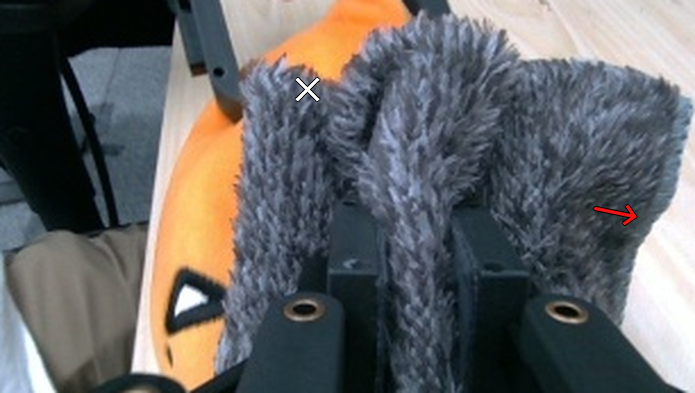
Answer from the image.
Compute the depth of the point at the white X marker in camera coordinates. 8.7 cm
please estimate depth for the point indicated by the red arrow 9.2 cm
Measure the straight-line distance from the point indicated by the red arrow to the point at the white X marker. 6.6 cm
